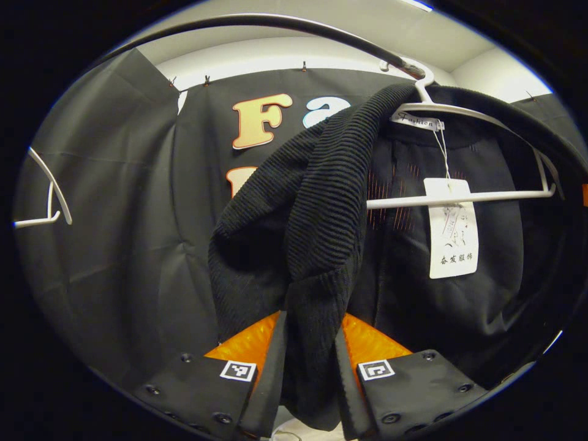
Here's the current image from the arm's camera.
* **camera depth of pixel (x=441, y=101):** 121 mm
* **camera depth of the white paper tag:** 129 mm
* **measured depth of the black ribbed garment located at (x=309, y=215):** 123 mm
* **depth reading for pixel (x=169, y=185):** 839 mm
